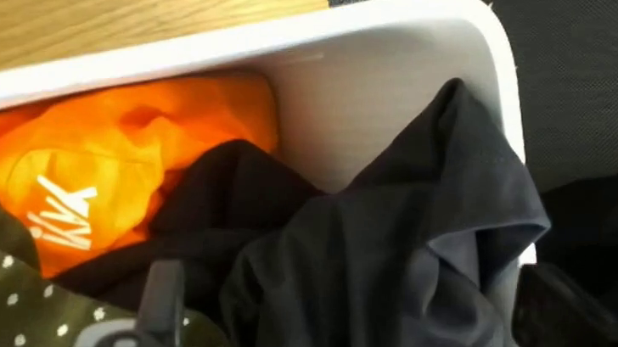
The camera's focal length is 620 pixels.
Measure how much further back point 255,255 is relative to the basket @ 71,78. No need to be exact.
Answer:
11 cm
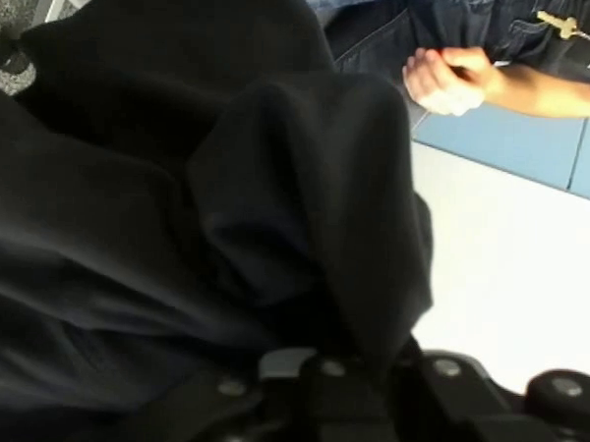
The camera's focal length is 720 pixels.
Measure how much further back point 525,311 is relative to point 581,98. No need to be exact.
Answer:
52 cm
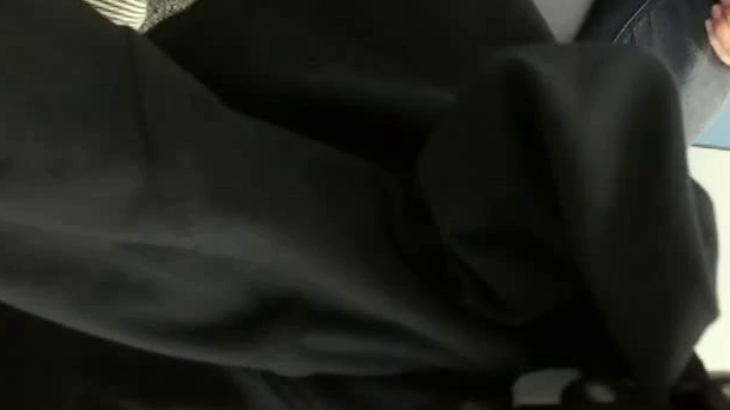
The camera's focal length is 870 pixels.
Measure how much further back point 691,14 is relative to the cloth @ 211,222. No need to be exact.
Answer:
72 cm
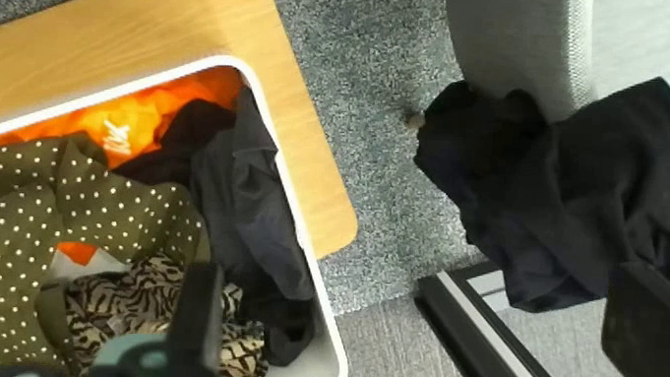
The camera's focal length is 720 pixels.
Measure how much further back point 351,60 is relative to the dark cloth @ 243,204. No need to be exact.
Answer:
79 cm
